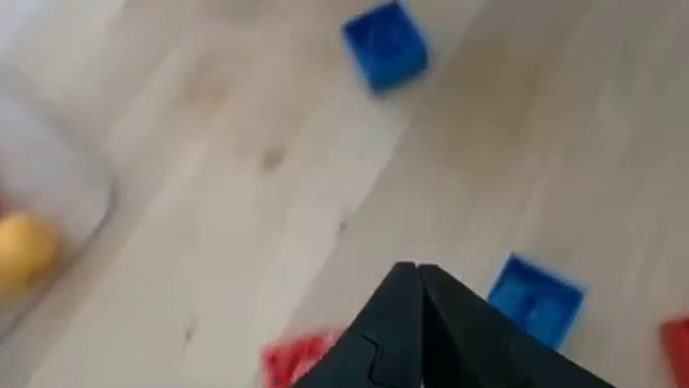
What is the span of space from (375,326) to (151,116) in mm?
238

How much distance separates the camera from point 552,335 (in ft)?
0.635

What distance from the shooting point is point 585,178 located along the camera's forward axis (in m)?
0.229

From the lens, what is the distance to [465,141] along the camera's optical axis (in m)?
0.245

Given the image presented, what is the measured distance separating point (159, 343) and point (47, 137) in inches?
5.27

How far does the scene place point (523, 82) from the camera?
250 millimetres

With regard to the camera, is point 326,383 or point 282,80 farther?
point 282,80

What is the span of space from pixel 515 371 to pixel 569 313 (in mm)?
150

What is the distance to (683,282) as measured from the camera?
0.208 metres

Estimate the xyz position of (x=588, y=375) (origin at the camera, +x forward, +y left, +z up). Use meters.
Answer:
(0.061, -0.030, -0.022)

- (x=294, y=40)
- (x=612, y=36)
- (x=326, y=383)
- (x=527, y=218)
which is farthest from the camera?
(x=294, y=40)

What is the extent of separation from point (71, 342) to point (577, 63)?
0.276 meters

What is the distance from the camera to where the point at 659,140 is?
22.9 cm

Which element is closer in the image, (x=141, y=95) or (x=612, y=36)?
(x=612, y=36)

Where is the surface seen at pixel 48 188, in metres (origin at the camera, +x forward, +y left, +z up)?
(0.276, 0.154, 0.003)

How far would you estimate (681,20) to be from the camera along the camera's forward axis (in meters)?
0.246

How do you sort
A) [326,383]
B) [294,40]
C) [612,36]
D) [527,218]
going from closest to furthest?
[326,383] < [527,218] < [612,36] < [294,40]

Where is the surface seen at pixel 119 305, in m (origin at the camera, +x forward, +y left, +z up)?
(0.249, 0.107, -0.053)

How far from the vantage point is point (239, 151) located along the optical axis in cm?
26.4

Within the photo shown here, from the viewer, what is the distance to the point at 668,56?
0.241 meters

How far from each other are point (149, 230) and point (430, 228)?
13.7 centimetres

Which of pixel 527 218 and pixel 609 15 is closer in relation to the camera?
pixel 527 218

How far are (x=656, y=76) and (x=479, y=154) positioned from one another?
0.092m
